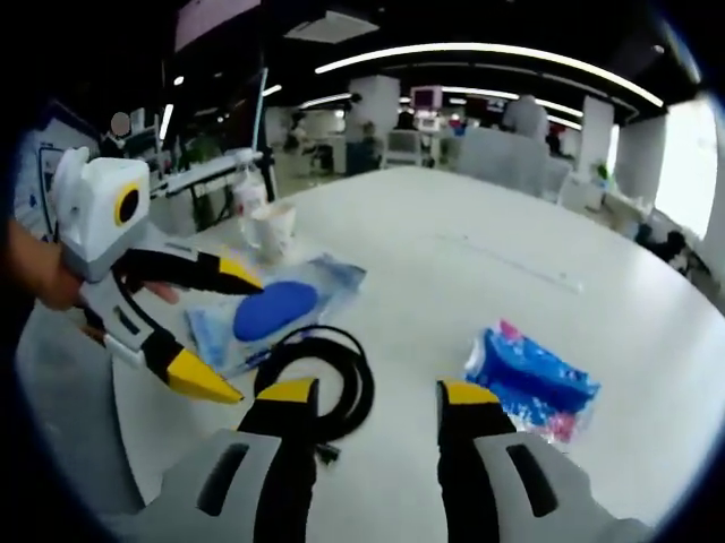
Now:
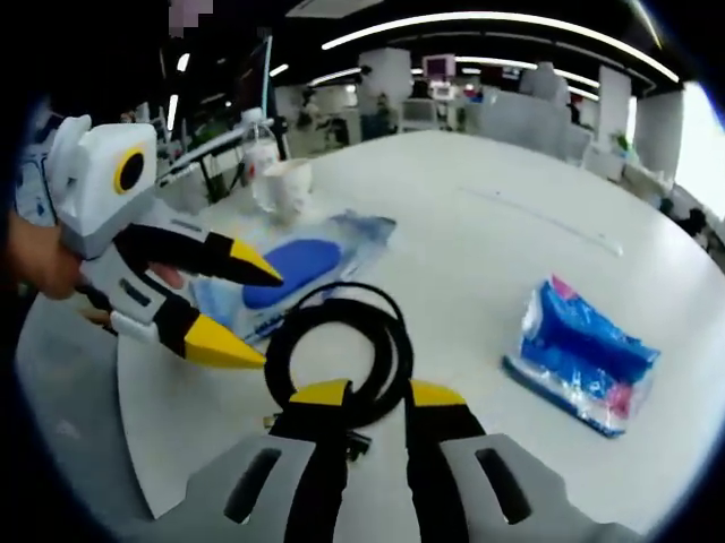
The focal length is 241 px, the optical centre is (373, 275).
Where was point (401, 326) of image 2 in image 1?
[364, 362]
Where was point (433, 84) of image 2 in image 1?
[419, 114]
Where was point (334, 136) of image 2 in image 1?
[319, 162]
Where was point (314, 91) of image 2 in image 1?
[304, 114]
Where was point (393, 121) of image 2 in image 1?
[378, 151]
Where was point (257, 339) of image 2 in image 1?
[247, 369]
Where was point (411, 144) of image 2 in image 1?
[390, 183]
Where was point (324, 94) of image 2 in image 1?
[313, 118]
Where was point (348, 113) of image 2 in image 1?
[334, 140]
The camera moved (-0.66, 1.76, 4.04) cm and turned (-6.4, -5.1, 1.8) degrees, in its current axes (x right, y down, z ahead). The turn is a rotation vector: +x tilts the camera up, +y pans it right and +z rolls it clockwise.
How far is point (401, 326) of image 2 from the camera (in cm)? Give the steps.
Match in image 1: (364, 362)
Lens distortion: small
With the camera's turn undone = (364, 362) rotated by (6.4, 5.1, -1.8) degrees = (388, 333)
Parallax in x = 388 - 401 = -13 px
Pixels from centre = 388 - 373 = 15 px
Depth = (focal length × move right - pixels from centre × move ahead) / parallax = (241 × (-0.66) - 15 × 4.04) / (-13) = (-159.06 - 60.6) / (-13) = -219.66 / (-13) = 16.9 cm
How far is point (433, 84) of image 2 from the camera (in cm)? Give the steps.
Match in image 1: (419, 114)
Lens distortion: too large to triangulate
Depth ≈ 246.0 cm
